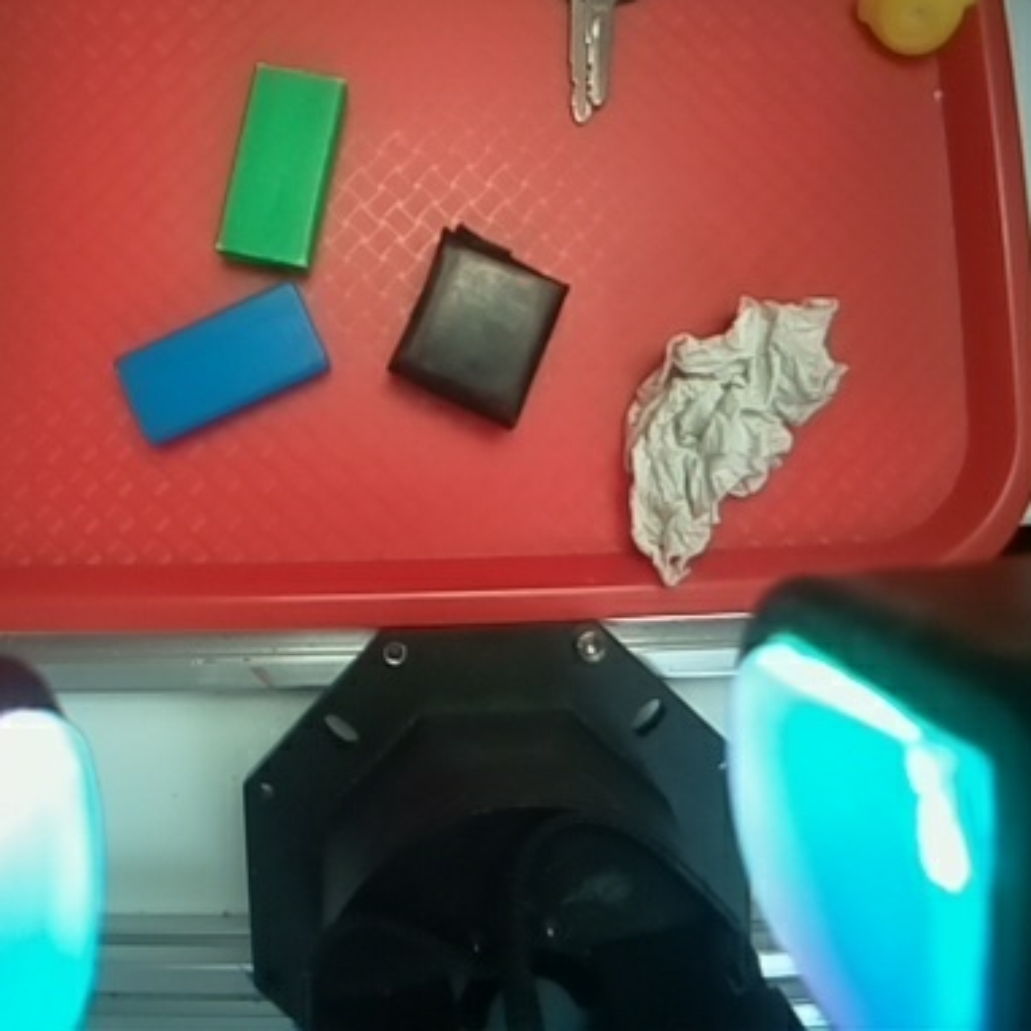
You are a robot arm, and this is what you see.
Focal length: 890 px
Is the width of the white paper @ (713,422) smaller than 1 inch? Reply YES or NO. NO.
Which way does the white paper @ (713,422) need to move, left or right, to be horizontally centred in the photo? left
